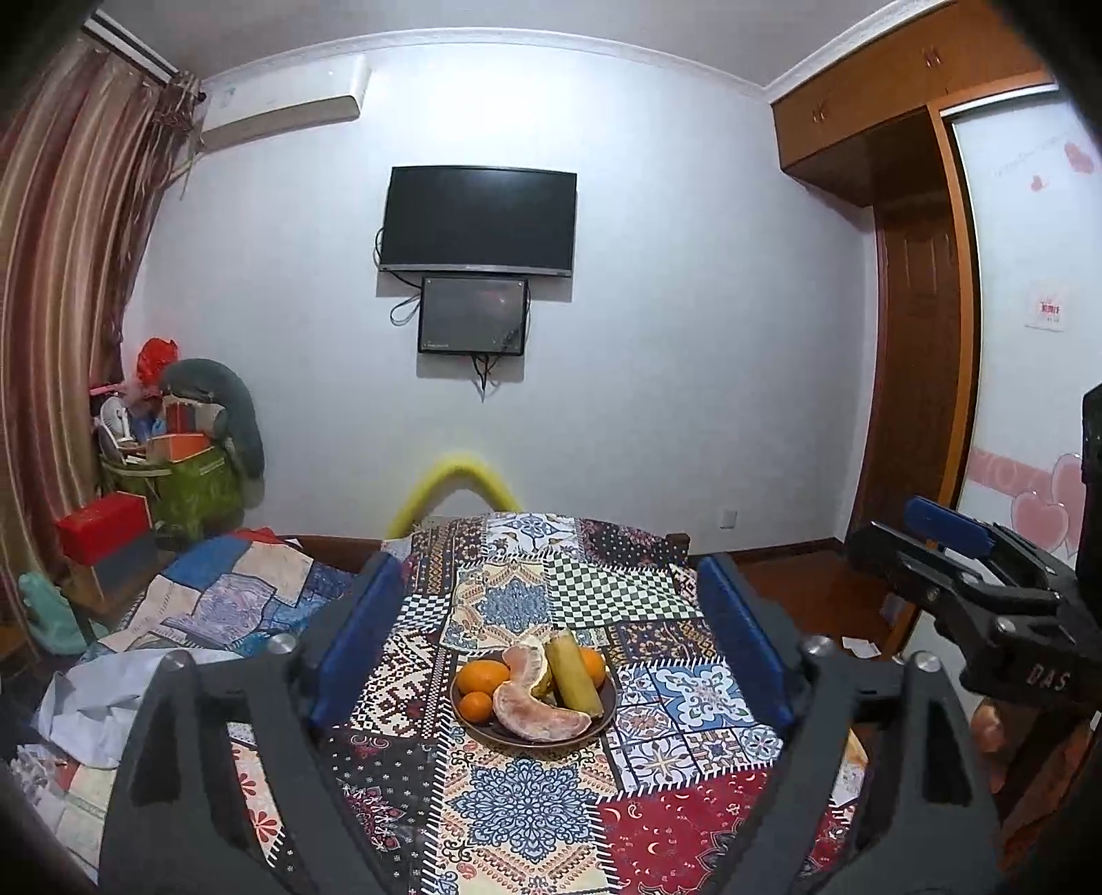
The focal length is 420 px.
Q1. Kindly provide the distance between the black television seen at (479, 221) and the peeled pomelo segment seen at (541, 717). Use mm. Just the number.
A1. 1519

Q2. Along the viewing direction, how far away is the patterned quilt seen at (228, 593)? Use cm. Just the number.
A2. 72.9

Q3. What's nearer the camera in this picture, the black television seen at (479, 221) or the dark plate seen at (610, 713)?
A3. dark plate

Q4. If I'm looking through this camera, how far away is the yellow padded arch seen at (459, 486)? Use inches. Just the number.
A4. 64.5

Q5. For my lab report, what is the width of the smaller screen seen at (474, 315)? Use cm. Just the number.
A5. 39.7

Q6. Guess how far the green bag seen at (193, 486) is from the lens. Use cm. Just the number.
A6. 110.6

